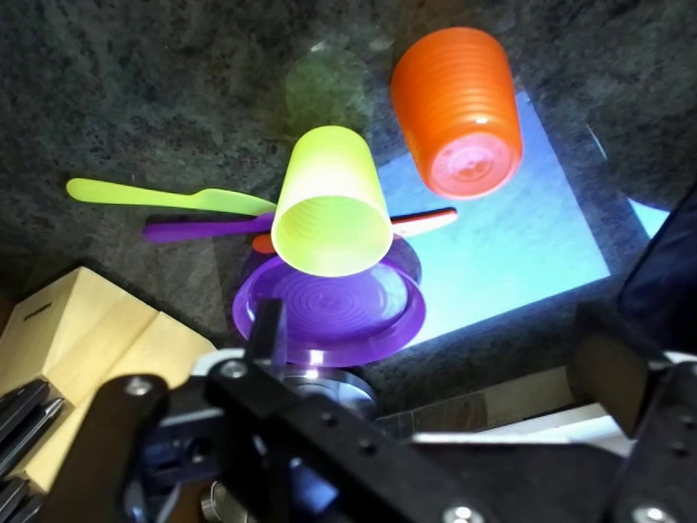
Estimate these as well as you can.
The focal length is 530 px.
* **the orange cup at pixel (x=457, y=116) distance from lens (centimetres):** 28.6
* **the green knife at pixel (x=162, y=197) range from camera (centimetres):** 41.4
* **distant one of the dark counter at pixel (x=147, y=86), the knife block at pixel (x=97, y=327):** knife block
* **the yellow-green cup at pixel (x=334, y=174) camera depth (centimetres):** 32.3
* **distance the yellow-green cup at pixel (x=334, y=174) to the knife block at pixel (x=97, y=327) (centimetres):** 27.2
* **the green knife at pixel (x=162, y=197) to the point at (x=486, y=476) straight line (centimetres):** 37.6
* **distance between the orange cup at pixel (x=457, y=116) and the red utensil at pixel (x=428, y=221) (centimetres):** 16.3
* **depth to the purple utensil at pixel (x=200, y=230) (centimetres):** 44.0
